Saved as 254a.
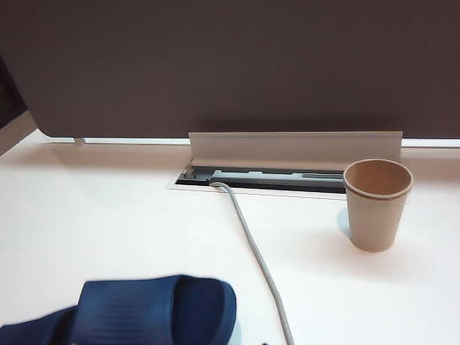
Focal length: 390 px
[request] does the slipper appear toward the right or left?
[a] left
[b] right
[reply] [a] left
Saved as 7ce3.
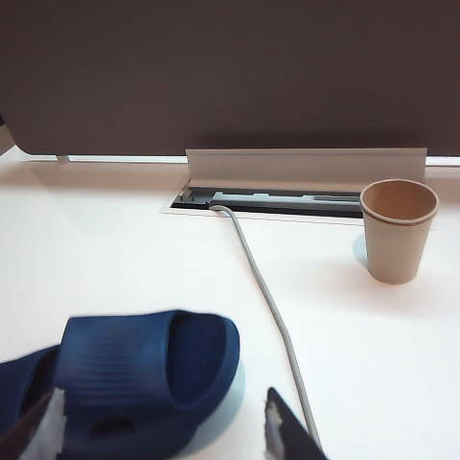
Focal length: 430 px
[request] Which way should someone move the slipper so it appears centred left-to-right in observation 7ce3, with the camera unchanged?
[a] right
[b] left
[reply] [a] right
